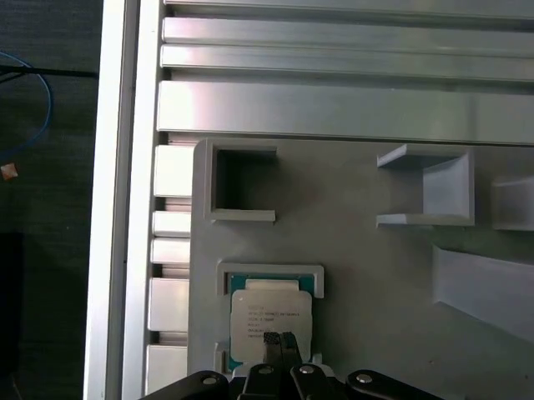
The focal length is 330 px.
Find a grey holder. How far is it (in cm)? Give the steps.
Location: (442, 170)
Endpoints: (425, 146), (425, 224)
Size in the image = 224 - 146 = 78 px
Real size: about 3.7 cm
Distance = focal length * real size / size in the image = 330 * 3.7 / 78 = 15.7 cm
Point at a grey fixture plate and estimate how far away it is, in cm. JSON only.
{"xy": [379, 321], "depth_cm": 19.0}
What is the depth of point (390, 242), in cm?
19.1
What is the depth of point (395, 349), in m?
0.189
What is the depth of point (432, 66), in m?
0.201
